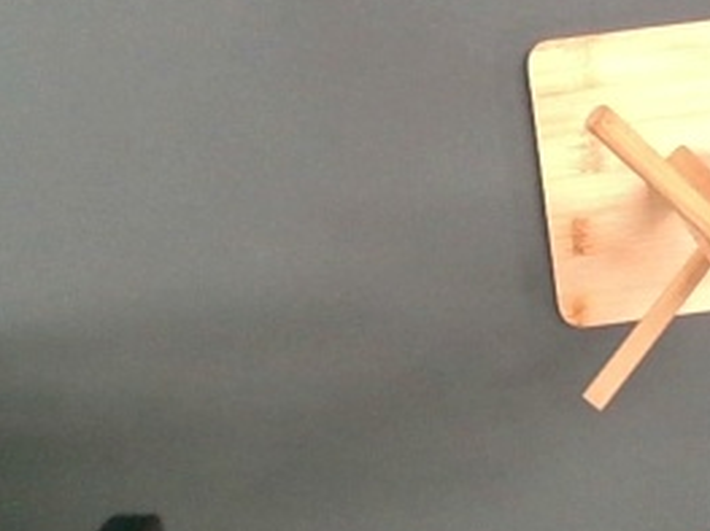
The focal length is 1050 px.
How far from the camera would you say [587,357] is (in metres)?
0.593

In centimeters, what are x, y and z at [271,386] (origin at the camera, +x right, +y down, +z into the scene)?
(-4.6, 6.9, 62.3)

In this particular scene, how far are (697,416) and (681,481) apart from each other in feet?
0.136

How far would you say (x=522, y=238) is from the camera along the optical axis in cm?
58.0

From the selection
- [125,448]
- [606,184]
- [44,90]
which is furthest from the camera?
[125,448]

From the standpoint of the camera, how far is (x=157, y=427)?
639 millimetres

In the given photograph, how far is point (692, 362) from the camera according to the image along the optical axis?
1.923 ft

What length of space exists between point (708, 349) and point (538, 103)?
0.571 feet

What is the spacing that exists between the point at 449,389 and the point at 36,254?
245 millimetres

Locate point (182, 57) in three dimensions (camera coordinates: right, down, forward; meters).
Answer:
(-0.092, -0.113, 0.580)

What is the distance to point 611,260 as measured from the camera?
56.7 centimetres

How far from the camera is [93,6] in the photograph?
22.80 inches

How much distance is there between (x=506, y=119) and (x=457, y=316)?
116mm

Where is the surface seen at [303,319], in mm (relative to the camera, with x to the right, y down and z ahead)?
(-27, 30, 610)

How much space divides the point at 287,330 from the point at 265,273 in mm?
35

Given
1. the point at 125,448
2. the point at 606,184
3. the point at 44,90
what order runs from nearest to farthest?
the point at 606,184, the point at 44,90, the point at 125,448

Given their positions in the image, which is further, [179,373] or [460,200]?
[179,373]

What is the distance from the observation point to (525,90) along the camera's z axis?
558mm

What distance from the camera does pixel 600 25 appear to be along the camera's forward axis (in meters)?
0.543

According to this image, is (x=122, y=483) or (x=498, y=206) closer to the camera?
(x=498, y=206)

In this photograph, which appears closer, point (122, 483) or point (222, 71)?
point (222, 71)

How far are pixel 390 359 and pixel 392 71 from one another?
0.541 feet

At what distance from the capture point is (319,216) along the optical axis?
59.3 cm
